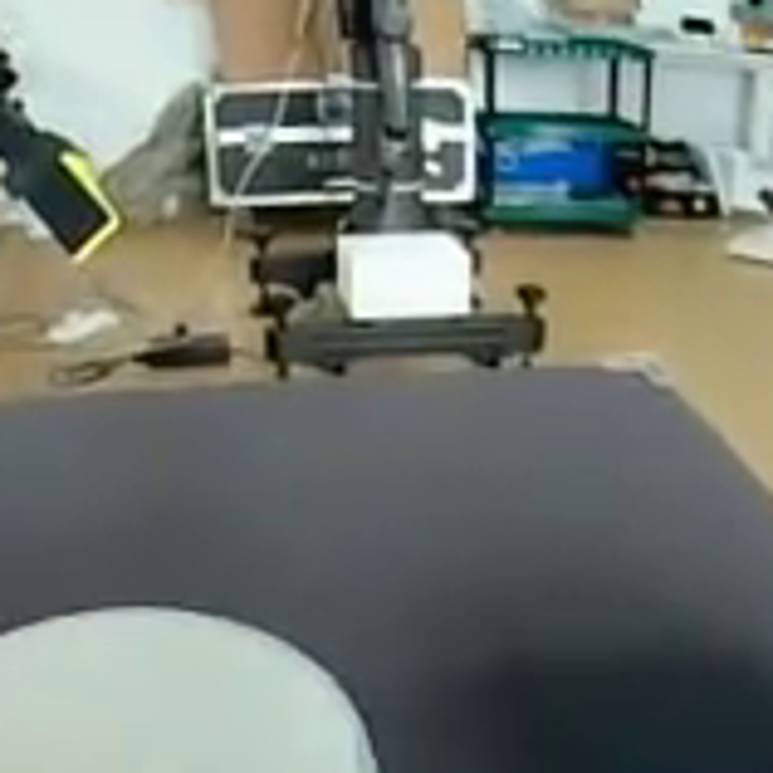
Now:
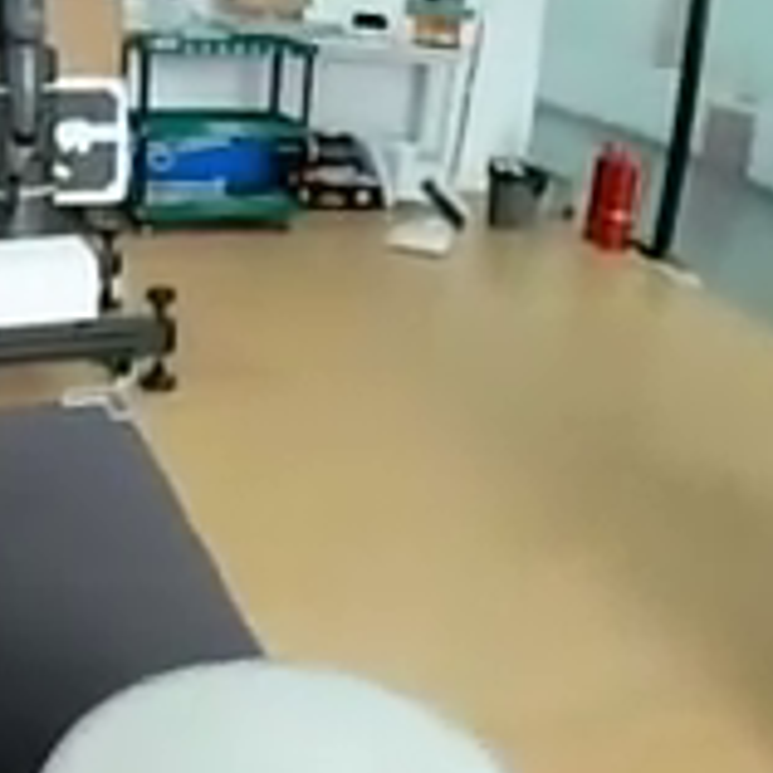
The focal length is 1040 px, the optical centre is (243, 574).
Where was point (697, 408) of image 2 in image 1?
out of view
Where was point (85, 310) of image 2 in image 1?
[457, 306]
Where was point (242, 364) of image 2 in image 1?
[591, 365]
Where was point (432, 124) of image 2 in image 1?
[764, 132]
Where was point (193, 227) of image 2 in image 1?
[539, 229]
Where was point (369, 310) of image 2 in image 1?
[710, 317]
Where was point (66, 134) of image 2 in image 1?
[427, 132]
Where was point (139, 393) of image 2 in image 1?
[502, 389]
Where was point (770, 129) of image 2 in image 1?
out of view
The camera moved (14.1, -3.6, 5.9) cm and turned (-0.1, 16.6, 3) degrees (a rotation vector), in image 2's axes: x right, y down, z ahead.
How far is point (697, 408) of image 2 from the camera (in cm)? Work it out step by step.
Match in image 1: out of view, so can't triangulate
Estimated depth ≈ 262.5 cm
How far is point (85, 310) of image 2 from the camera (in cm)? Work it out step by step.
Match in image 1: (457, 306)
Lens distortion: too large to triangulate
Estimated depth ≈ 232.8 cm
